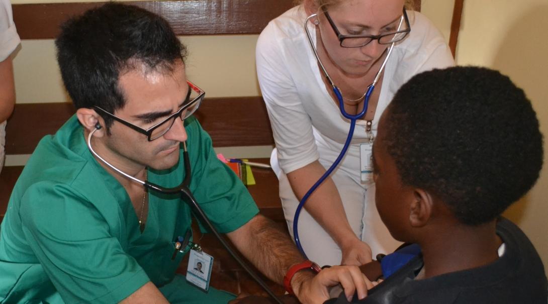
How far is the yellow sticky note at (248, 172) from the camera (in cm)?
231.6
